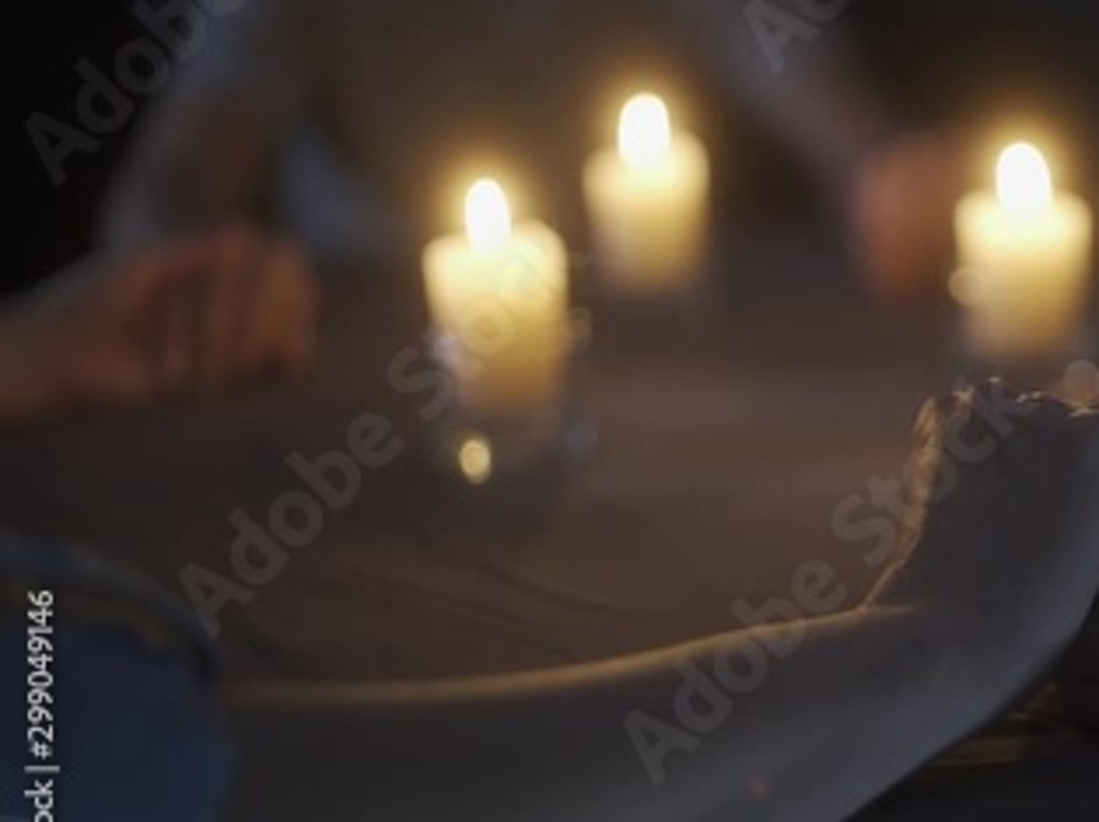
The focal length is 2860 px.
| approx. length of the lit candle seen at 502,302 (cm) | 9 |
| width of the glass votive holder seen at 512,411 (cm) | 6 |
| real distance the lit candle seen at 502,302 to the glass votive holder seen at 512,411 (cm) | 5 |
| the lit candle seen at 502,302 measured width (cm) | 5 |
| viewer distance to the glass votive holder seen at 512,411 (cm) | 109 |
